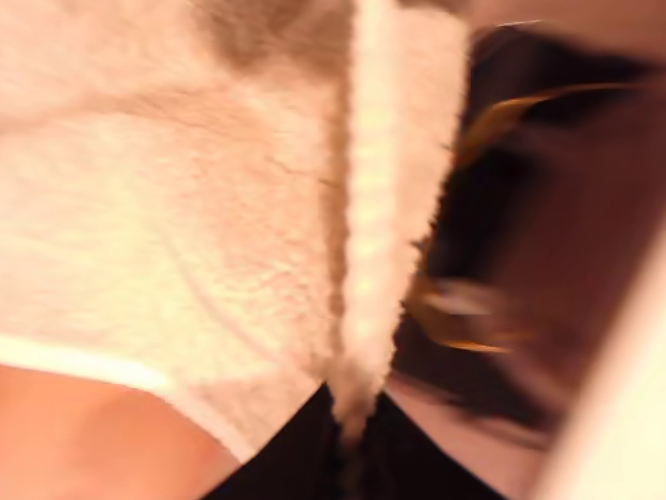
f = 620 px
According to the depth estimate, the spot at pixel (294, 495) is 8.4 cm from the camera.
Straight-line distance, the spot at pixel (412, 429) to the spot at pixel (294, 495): 2.8 cm.
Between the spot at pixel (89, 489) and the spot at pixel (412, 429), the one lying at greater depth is the spot at pixel (89, 489).
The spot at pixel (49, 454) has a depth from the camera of 24.1 cm.
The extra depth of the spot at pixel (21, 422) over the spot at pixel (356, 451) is 12.5 cm.
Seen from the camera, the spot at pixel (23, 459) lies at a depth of 24.1 cm.
